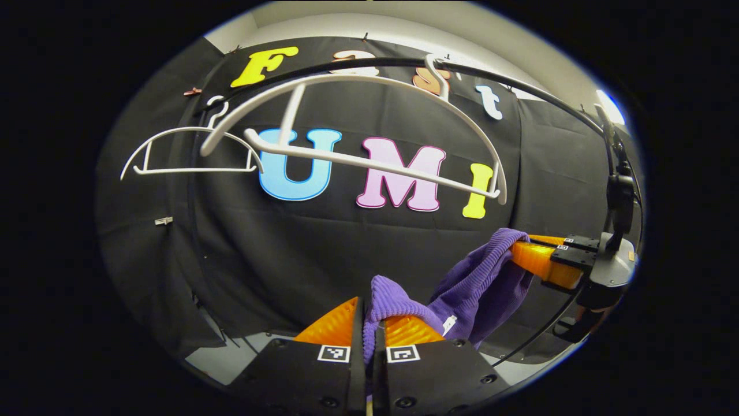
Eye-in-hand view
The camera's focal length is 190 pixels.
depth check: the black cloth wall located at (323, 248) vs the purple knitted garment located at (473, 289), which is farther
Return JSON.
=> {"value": "black cloth wall"}
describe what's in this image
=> A fisheye view of two grippers with orange fingers holding a purple ribbed garment, with white hangers on a dark rail in front of a black cloth covered in colourful letters.
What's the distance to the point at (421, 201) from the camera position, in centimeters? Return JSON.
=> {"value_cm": 66.0}
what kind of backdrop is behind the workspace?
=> It's a black cloth backdrop with colourful cut-out letters stuck on it.
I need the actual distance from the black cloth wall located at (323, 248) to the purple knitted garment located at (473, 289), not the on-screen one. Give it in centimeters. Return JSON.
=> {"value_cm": 58.2}
